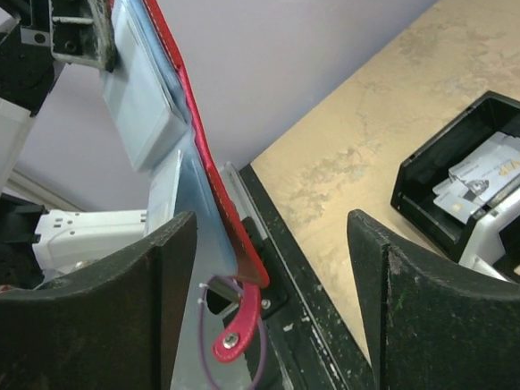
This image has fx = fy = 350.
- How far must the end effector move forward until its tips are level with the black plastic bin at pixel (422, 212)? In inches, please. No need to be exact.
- 6 in.
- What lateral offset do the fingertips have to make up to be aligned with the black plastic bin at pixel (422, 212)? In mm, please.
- Right 179 mm.
